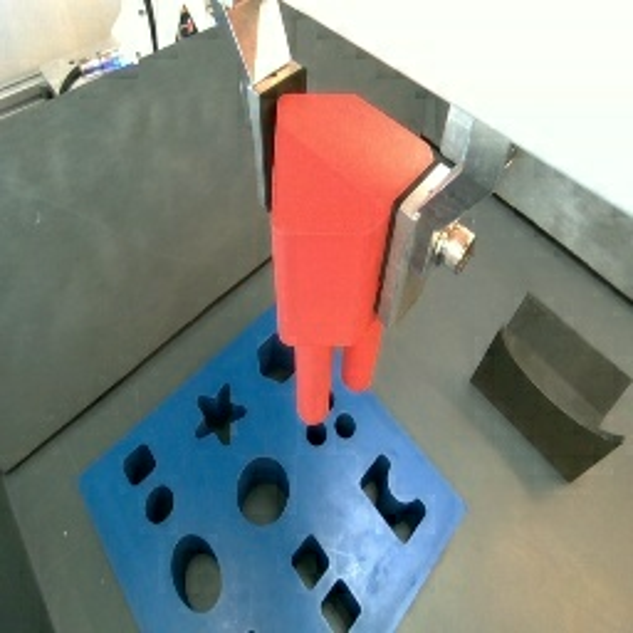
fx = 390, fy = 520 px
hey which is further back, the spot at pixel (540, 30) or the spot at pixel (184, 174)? The spot at pixel (184, 174).
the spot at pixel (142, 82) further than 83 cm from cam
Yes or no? No.
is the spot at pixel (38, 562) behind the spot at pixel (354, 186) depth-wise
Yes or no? Yes.
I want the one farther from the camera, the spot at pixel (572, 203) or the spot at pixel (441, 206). The spot at pixel (572, 203).
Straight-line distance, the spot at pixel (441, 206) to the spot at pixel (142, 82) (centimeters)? Roughly 34.5 cm.
